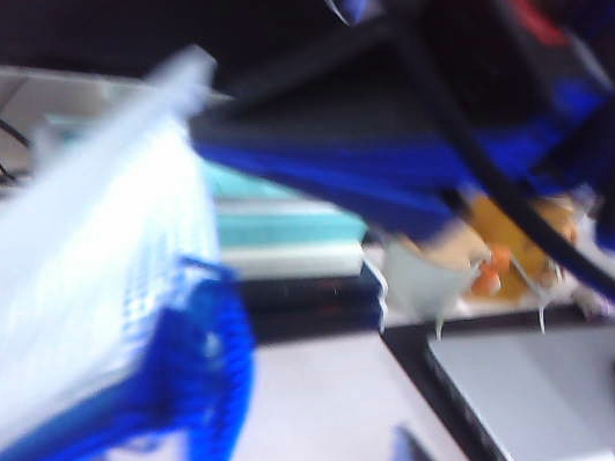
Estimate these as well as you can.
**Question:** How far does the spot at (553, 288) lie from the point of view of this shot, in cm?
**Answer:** 64.9 cm

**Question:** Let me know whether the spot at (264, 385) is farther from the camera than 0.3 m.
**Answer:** yes

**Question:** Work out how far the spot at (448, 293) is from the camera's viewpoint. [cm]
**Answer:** 51.8 cm

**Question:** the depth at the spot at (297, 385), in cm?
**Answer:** 42.0 cm

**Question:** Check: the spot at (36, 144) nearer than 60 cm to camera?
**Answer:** yes

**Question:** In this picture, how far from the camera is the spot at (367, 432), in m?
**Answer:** 0.399 m

